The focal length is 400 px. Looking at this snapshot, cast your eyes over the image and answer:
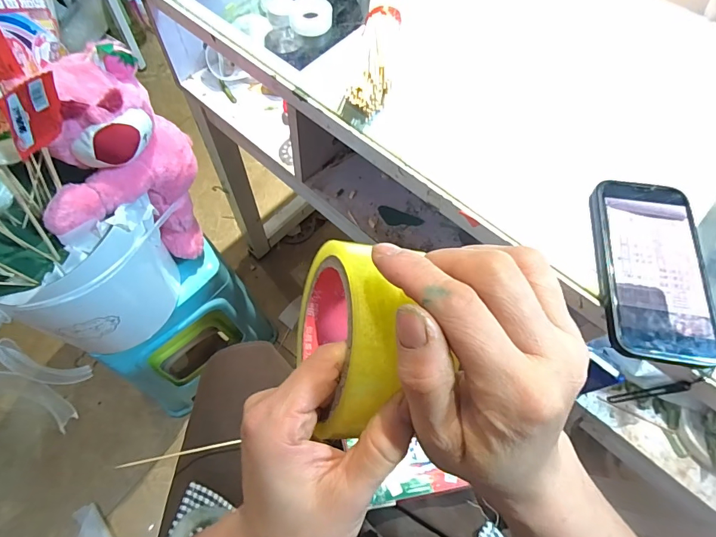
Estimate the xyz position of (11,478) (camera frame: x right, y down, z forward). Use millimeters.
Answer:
(-854, 517, 907)

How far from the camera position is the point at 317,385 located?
174 mm

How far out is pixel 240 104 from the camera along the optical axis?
2.112ft

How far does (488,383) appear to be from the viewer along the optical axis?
0.142 m

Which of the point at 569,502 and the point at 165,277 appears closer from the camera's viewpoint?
the point at 569,502

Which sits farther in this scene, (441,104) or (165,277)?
(165,277)

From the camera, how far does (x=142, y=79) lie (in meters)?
1.500

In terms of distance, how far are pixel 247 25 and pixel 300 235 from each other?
0.649 meters

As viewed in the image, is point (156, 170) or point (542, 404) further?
point (156, 170)

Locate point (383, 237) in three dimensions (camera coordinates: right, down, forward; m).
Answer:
(0.032, -0.043, 0.555)

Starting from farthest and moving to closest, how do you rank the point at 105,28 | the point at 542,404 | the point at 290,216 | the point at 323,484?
the point at 105,28 → the point at 290,216 → the point at 323,484 → the point at 542,404

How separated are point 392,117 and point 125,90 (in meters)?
0.294

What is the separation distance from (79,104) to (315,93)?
0.800ft

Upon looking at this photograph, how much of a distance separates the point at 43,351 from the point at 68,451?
29.1 centimetres

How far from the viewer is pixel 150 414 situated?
37.38 inches

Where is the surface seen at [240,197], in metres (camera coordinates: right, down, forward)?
(-0.276, -0.166, 0.911)

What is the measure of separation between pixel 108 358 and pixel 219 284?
220mm

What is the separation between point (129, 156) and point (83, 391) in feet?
2.813

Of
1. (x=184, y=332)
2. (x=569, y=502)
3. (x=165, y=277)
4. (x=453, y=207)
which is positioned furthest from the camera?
(x=184, y=332)

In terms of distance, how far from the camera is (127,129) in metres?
0.423

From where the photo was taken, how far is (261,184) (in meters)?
1.274

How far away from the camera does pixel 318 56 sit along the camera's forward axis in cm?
46.0

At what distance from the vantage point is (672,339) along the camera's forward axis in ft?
1.080
